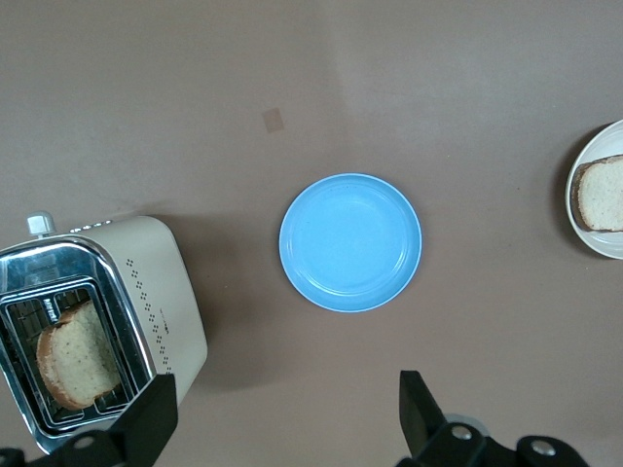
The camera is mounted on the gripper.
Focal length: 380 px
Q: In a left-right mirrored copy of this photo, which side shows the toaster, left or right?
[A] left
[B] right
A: [B]
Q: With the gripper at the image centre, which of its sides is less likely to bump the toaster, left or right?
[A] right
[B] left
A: [A]
